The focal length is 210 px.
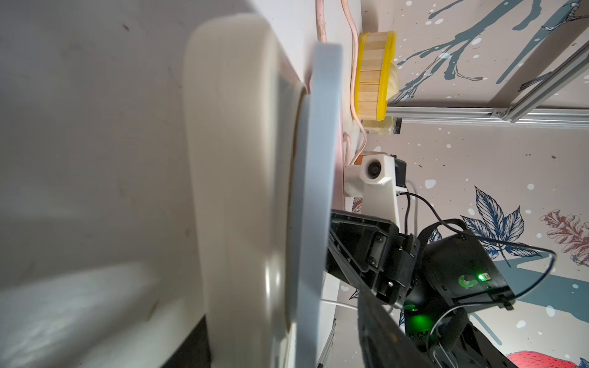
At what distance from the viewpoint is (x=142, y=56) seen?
0.231ft

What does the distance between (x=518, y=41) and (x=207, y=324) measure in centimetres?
74.5

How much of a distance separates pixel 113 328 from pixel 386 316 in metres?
0.100

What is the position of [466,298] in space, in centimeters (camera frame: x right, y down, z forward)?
(18.2, 11.7, 21.7)

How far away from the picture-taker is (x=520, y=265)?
1.933 ft

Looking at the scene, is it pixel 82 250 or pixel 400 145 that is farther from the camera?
pixel 400 145

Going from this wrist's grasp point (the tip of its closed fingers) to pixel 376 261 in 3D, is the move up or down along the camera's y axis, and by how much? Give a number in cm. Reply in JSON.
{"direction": "down", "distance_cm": 2.2}

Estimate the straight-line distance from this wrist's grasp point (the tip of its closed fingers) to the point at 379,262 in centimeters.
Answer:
13.1

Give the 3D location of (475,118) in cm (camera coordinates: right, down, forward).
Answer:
(59.3, -18.5, 67.1)

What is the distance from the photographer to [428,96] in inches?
27.94

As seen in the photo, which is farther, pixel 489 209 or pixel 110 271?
pixel 489 209

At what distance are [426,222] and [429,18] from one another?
542mm

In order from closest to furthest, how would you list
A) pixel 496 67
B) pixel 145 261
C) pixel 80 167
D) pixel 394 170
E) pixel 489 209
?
1. pixel 80 167
2. pixel 145 261
3. pixel 394 170
4. pixel 496 67
5. pixel 489 209

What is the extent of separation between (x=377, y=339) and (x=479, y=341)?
1.004 ft

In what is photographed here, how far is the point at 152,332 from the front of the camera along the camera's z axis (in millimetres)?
90

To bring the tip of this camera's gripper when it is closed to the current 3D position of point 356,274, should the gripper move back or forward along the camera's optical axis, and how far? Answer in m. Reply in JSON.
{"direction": "forward", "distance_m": 0.096}

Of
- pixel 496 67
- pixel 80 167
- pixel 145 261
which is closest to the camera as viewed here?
pixel 80 167

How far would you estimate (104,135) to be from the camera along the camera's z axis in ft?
0.211

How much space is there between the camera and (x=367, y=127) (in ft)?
1.946

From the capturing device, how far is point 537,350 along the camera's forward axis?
55.1cm

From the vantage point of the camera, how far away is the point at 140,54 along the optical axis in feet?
0.228

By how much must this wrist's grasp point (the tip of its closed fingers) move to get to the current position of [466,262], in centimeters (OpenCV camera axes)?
(17.4, 2.7, 11.3)

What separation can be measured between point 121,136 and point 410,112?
860 mm

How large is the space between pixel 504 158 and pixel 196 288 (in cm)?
89.3

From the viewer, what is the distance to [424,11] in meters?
0.442

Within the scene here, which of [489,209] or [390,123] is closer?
[390,123]

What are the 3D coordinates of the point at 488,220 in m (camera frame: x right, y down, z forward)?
(0.598, 0.115, 0.632)
